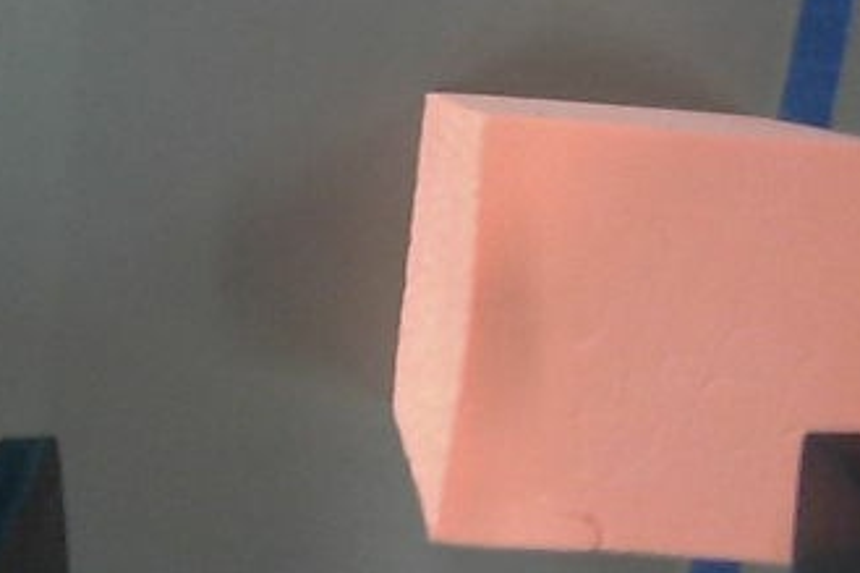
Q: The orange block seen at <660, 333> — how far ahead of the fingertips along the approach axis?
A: 1.3 centimetres along the approach axis.
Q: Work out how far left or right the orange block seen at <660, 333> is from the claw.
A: Just about 3.3 centimetres right.
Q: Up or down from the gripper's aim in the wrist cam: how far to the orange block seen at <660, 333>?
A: Around 1.4 centimetres up, I think.
